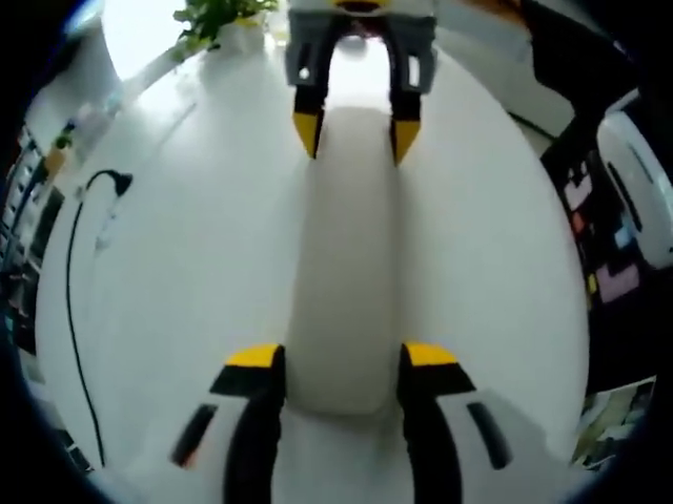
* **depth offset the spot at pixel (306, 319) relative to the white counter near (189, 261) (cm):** -4
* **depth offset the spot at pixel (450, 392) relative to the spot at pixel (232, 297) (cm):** -7
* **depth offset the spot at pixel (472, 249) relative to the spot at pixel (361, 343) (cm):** 5
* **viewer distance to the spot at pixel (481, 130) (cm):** 22
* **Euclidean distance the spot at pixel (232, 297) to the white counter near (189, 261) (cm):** 5
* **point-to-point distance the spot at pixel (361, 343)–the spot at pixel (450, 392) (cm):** 5
